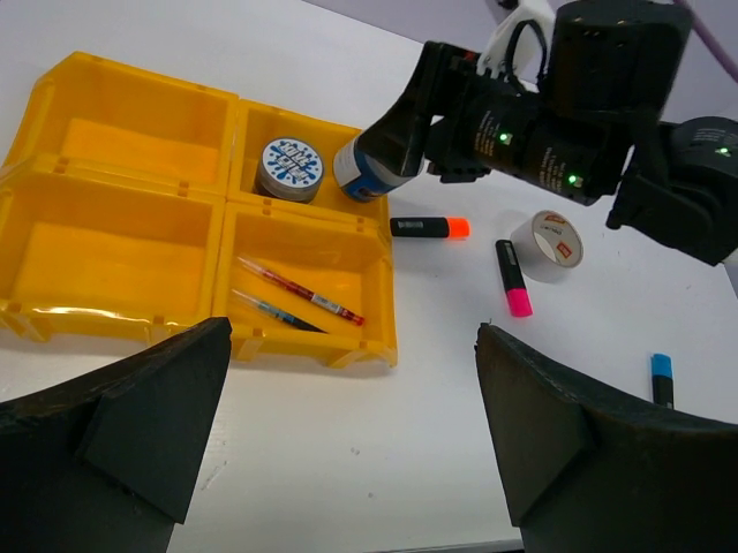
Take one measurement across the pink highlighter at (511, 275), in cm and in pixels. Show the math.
Real size ≈ 10.5 cm
Opposite edges: (501, 240), (523, 317)
Size in pixels = √((523 − 501)² + (317 − 240)²) = 80 px
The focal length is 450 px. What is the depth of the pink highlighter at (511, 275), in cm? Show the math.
Distance from the camera = focal length × real size ÷ size in pixels = 450 × 10.5 ÷ 80 = 59.1 cm
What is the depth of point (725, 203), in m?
0.249
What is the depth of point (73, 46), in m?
0.476
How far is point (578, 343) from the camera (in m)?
0.581
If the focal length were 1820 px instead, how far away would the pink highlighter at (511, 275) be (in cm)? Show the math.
Distance from the camera = focal length × real size ÷ size in pixels = 1820 × 10.5 ÷ 80 = 238.9 cm
